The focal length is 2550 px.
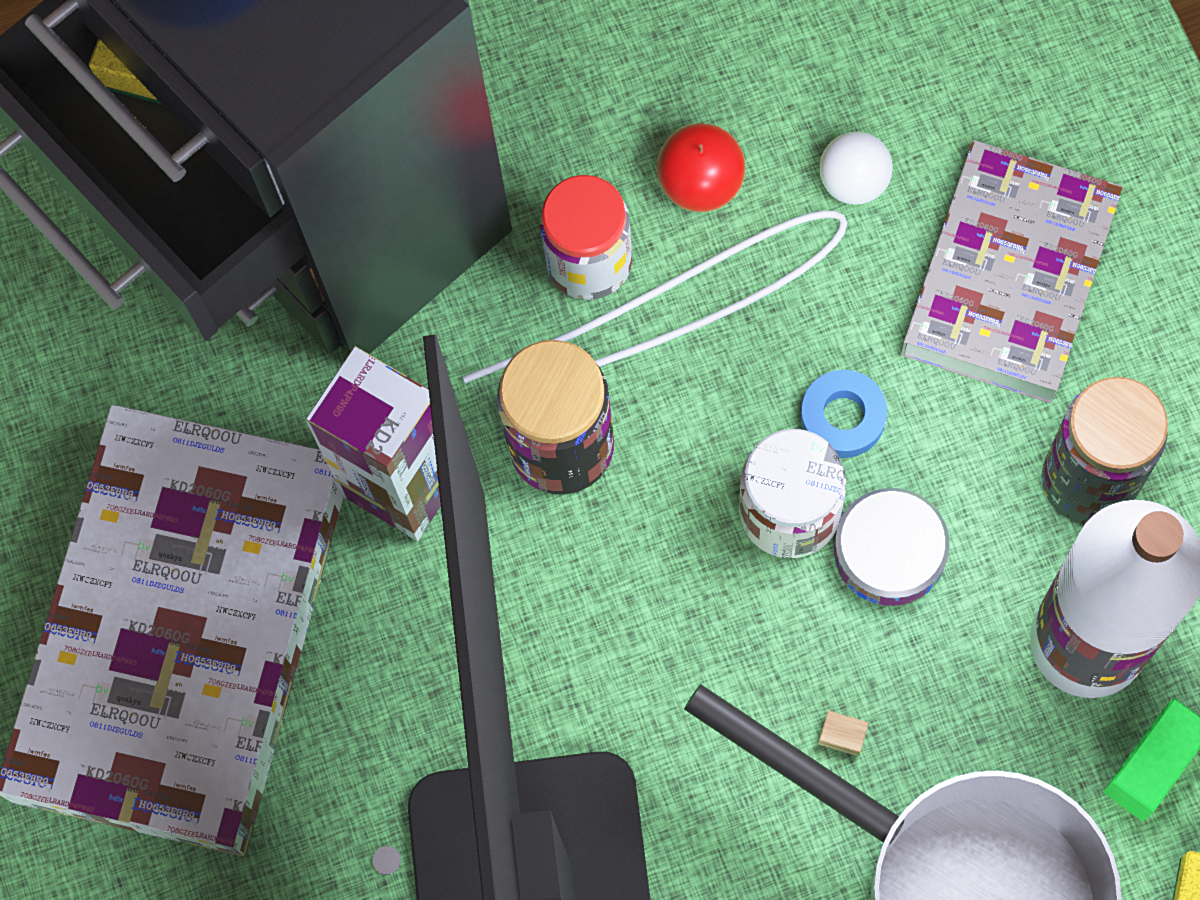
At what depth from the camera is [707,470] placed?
1962 millimetres

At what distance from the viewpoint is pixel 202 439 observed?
6.330 ft

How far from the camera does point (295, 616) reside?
188.7 cm

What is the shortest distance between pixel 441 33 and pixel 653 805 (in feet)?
1.971

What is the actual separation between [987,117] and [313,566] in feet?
2.115

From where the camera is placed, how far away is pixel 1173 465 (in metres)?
1.949

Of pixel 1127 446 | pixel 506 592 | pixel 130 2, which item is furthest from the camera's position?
pixel 506 592

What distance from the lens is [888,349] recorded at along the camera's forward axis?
198.5cm

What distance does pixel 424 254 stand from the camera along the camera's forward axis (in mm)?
1925

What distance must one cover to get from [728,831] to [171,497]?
1.592ft

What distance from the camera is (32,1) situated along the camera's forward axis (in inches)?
118.84

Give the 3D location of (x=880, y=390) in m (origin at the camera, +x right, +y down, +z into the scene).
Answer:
(0.215, -0.046, 1.955)

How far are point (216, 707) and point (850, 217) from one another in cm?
62.5

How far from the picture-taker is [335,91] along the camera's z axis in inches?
64.45

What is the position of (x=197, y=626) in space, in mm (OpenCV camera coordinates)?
(-298, 131, 1888)

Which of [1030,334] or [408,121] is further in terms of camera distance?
[1030,334]

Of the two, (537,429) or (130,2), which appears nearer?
(130,2)
